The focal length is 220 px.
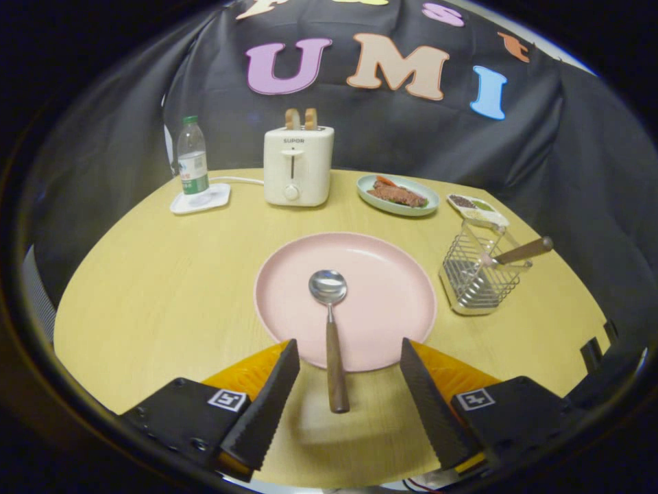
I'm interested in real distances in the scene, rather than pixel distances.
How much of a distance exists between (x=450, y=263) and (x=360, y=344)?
17.4 cm

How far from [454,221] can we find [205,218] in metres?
0.524

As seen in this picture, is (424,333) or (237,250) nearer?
(424,333)

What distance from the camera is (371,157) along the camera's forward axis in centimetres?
70.2

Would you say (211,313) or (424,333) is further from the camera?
(211,313)

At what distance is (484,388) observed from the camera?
0.184ft

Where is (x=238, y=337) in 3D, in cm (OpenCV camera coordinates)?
(-9.5, 10.4, 20.0)

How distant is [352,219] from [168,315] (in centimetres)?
34.7

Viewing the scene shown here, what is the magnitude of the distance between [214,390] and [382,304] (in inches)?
8.18

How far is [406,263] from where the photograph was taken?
0.279m

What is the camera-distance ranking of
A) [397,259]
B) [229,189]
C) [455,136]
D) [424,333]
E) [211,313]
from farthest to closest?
1. [455,136]
2. [229,189]
3. [397,259]
4. [211,313]
5. [424,333]

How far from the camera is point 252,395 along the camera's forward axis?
2.96 inches

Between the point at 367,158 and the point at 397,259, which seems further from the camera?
the point at 367,158

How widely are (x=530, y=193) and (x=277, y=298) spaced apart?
1038 mm

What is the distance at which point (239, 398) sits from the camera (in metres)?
0.064

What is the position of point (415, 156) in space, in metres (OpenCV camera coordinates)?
(0.288, -0.368, 0.681)

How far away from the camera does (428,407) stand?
0.222ft

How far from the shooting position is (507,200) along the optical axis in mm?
722

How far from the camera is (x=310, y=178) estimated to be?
0.378m

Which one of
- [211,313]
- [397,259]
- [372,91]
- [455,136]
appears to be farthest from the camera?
[455,136]

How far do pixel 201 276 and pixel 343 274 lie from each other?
0.622 ft

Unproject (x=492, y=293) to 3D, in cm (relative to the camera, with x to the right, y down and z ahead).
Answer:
(19.8, 6.4, 21.5)

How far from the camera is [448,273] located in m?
0.269
